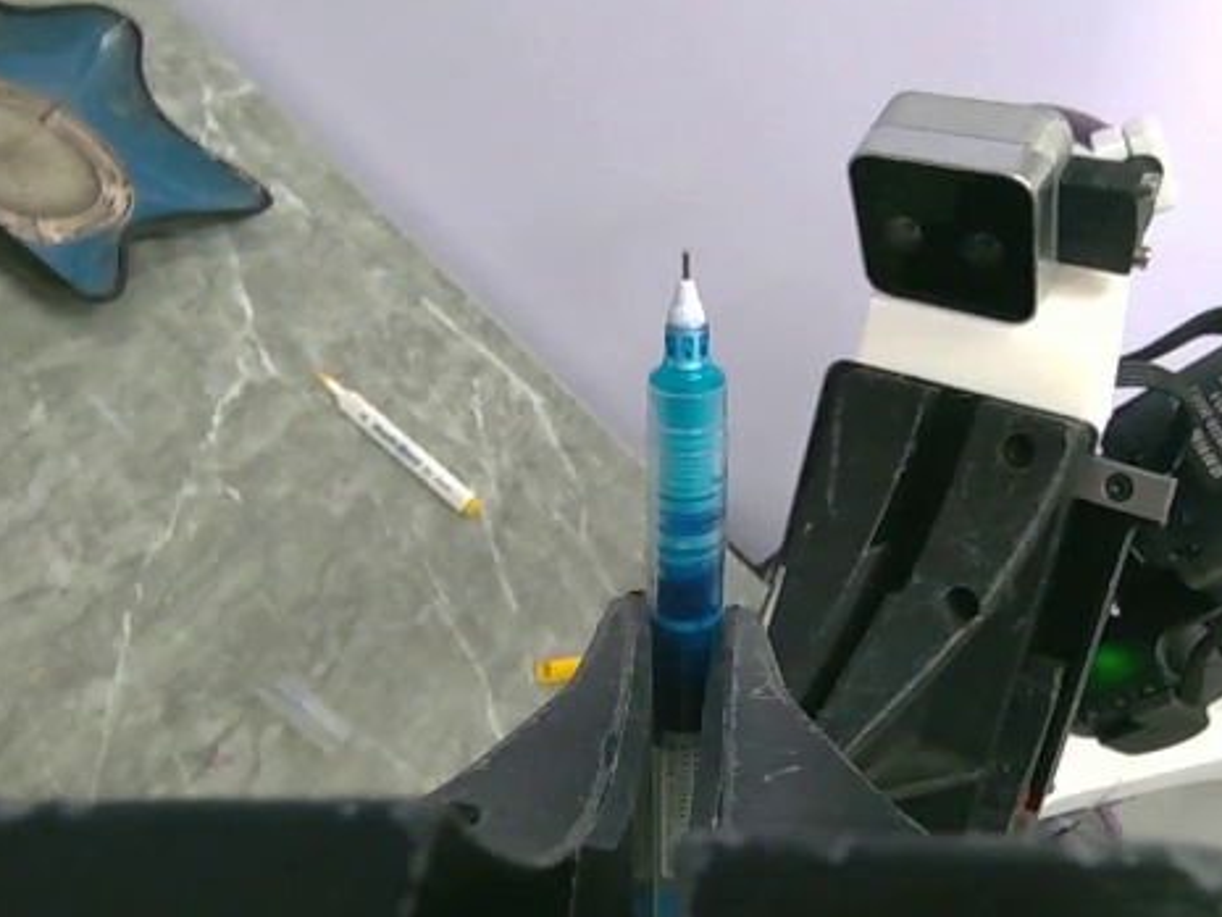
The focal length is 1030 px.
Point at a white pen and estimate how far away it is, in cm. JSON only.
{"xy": [350, 400], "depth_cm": 56.6}
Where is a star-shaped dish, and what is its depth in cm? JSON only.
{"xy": [40, 145], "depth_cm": 50.6}
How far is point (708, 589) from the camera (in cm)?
12.9
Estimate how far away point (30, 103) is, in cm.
51.5
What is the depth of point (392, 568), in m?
0.525
